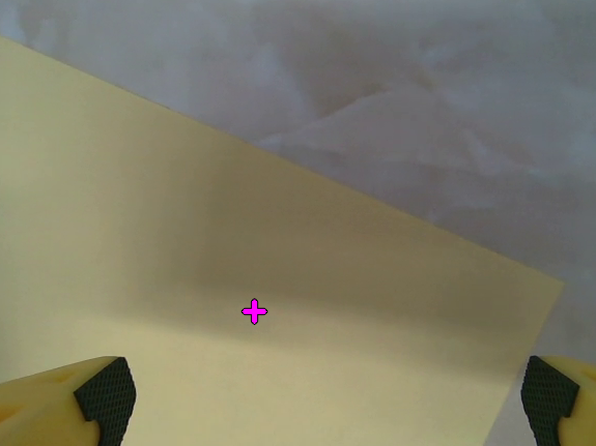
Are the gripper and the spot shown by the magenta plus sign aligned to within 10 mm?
No.
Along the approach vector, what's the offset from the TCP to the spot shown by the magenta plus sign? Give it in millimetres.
25 mm.
